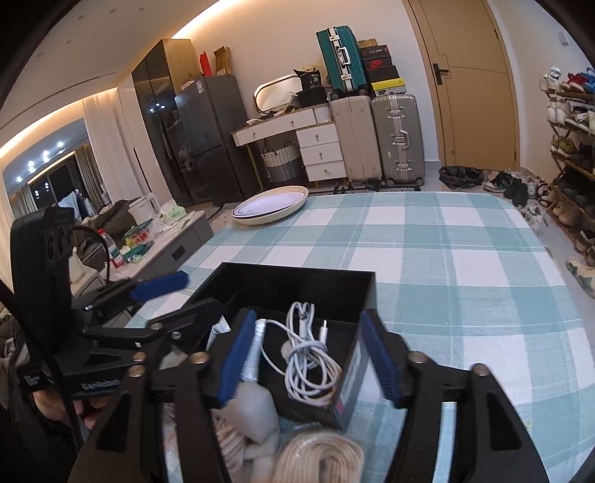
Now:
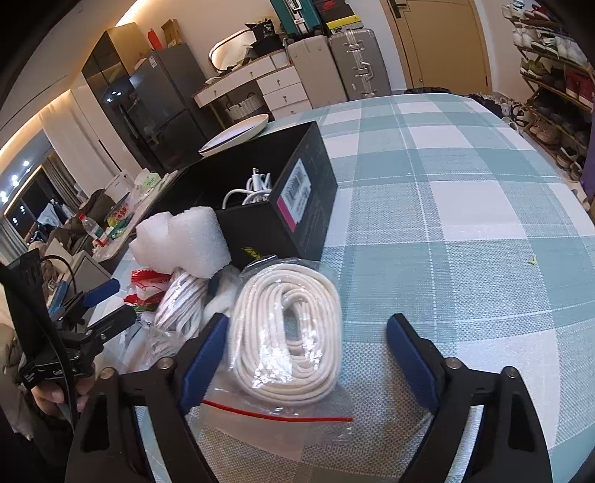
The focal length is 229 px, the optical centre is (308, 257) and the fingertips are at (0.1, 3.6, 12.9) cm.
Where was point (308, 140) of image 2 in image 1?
[367, 305]
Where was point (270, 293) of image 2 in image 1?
[310, 454]
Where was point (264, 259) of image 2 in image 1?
[307, 424]
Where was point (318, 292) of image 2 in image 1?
[349, 455]
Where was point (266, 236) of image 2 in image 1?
[316, 414]
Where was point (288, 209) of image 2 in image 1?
[341, 401]
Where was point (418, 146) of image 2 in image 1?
[458, 279]
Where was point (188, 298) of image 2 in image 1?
[234, 448]
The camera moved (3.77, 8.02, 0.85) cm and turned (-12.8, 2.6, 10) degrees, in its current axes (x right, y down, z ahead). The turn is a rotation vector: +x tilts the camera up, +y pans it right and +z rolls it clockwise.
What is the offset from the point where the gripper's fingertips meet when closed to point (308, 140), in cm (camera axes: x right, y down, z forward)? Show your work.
Same point in image 1: (367, 305)
Lens distortion: too large to triangulate
Depth by eye: about 15.5 cm
Right of the camera: about 0.0 cm
Down from the camera: about -8.7 cm
From the fingertips = (right, down, depth) - fingertips = (0.0, -8.7, 15.5) - (0.1, 3.6, 12.9) = (-0.1, -12.3, 2.6) cm
Is that point where the fingertips would close? no
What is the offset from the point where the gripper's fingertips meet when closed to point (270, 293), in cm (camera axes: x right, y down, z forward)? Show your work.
Same point in image 1: (310, 454)
Lens distortion: too large to triangulate
Depth by eye: about 12.3 cm
Right of the camera = (x - centre x) * depth / focal length = (270 - 308) * 12.3 / 229 = -2.0 cm
Down from the camera = (y - centre y) * depth / focal length = (293 - 257) * 12.3 / 229 = 1.9 cm
From the fingertips = (right, down, depth) - fingertips = (-2.0, 1.9, 12.3) - (0.1, 3.6, 12.9) = (-2.1, -1.7, -0.6) cm
Is that point where the fingertips would close? maybe
